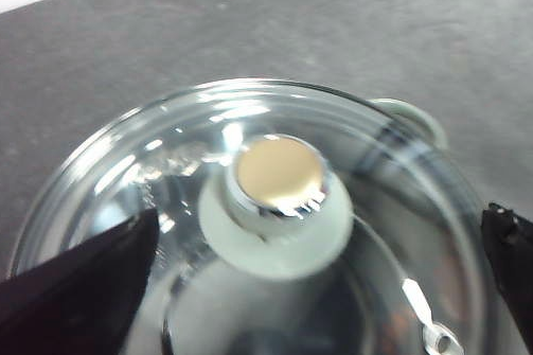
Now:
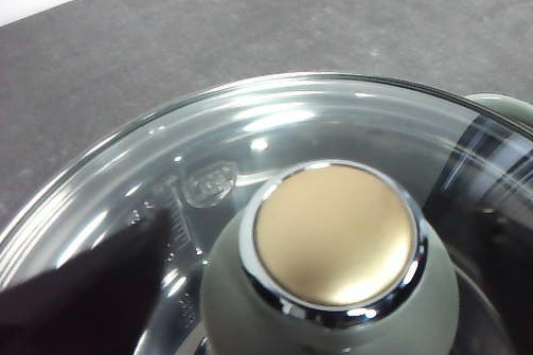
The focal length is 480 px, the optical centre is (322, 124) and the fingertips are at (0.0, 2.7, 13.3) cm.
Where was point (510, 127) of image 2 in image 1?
[397, 122]
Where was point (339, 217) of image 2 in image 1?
[283, 165]
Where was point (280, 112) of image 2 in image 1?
[239, 107]
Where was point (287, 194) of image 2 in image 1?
[255, 151]
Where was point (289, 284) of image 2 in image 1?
[254, 196]
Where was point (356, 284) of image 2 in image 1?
[290, 197]
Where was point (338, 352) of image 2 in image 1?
[278, 239]
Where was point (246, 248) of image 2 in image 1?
[231, 179]
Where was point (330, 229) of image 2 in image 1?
[277, 171]
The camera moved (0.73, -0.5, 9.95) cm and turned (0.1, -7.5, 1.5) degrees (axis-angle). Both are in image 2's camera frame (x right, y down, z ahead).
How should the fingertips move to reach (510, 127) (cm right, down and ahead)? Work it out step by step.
Match in image 1: (397, 122)
Lens distortion: small
With the camera's turn undone = (397, 122) rotated by (-0.1, 7.5, -1.5) degrees = (463, 120)
Disparity in x = 463 - 510 = -47 px
Pixels from centre = 463 - 322 = 141 px
Depth = (focal length * move right - pixels from centre * move ahead) / disparity = (480 * 0.73 - 141 * 9.95) / (-47) = (350.4 - 1402.95) / (-47) = -1052.55 / (-47) = 22.4 cm
Right of the camera = (x - centre x) * depth / focal length = (510 - 322) * 22.4 / 480 = 8.8 cm
Down from the camera = (y - centre y) * depth / focal length = (127 - 124) * 22.4 / 480 = 0.1 cm
Offset = (right, down, depth) - fingertips = (8.8, 0.1, 22.4) - (0.0, 2.7, 13.3) = (8.8, -2.6, 9.1) cm
Between the fingers? no
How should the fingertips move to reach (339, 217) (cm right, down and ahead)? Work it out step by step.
Match in image 1: (283, 165)
Lens distortion: small
With the camera's turn undone = (283, 165) rotated by (-0.1, 7.5, -1.5) degrees = (347, 166)
Disparity in y = 166 - 217 = -51 px
Pixels from centre = 166 - 124 = 42 px
Depth = (focal length * move down - pixels from centre * move ahead) / disparity = (480 * (-0.5) - 42 * 9.95) / (-51) = (-240 - 417.9) / (-51) = -657.9 / (-51) = 12.9 cm
Right of the camera = (x - centre x) * depth / focal length = (339 - 322) * 12.9 / 480 = 0.5 cm
Down from the camera = (y - centre y) * depth / focal length = (217 - 124) * 12.9 / 480 = 2.5 cm
Offset = (right, down, depth) - fingertips = (0.5, 2.5, 12.9) - (0.0, 2.7, 13.3) = (0.5, -0.2, -0.4) cm
Between the fingers? yes
